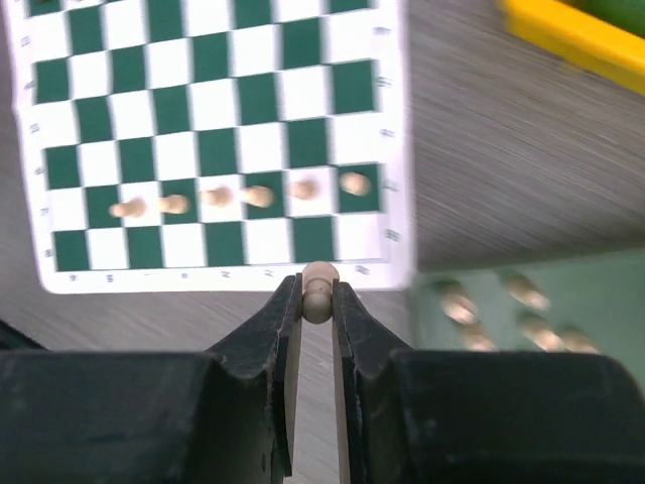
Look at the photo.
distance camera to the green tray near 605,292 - 27.0 cm
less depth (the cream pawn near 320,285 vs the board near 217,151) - the cream pawn
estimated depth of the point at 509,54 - 26.9 cm
